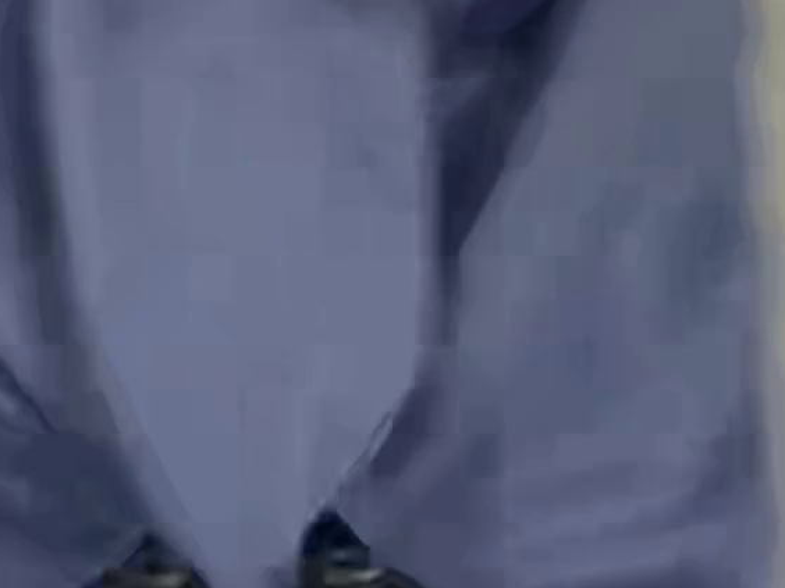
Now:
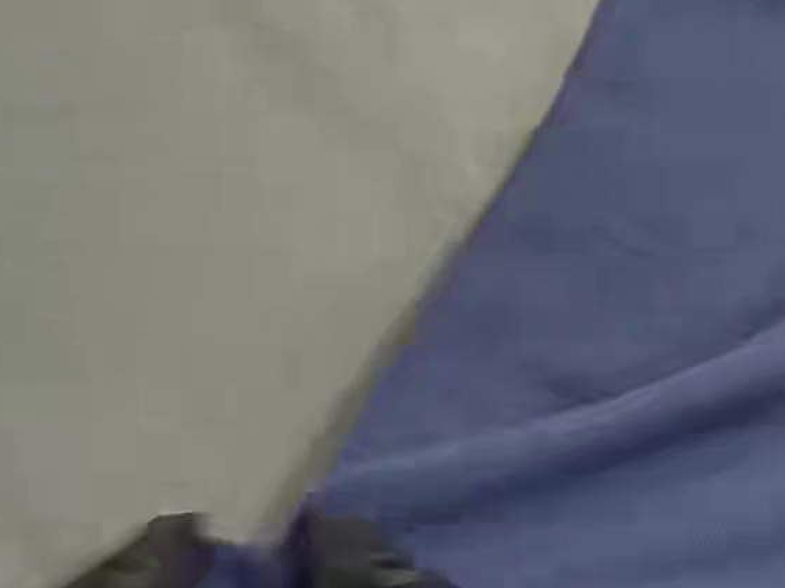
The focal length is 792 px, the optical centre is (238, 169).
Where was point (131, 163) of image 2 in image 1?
out of view
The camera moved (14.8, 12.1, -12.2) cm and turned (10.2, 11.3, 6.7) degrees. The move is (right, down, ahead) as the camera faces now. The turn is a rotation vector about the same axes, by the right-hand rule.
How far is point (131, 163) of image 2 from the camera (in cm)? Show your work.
Same point in image 1: out of view, so can't triangulate
Estimated depth ≈ 25.7 cm
